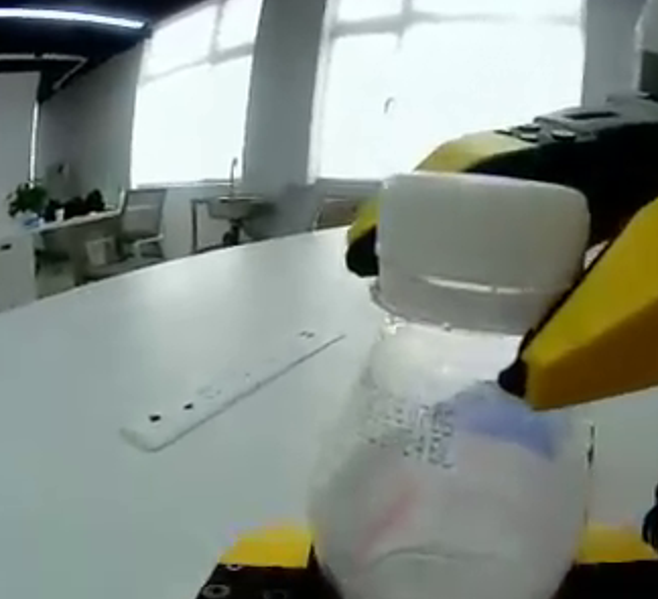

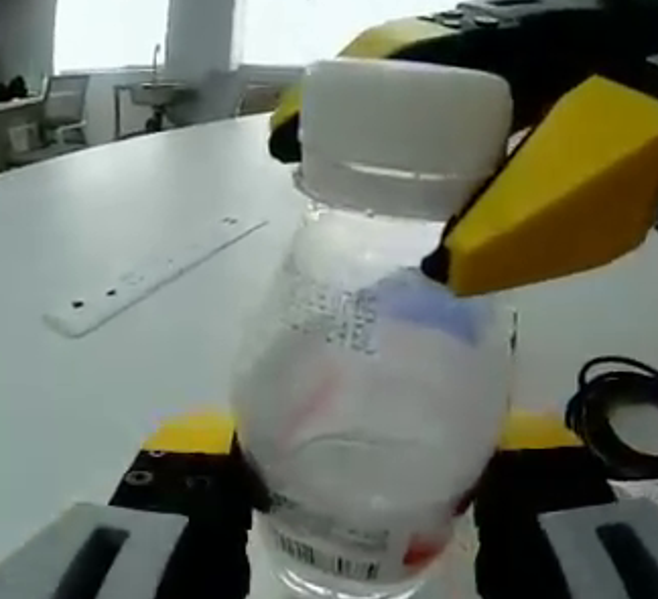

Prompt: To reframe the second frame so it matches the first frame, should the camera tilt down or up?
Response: up

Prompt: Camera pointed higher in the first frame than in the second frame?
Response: yes

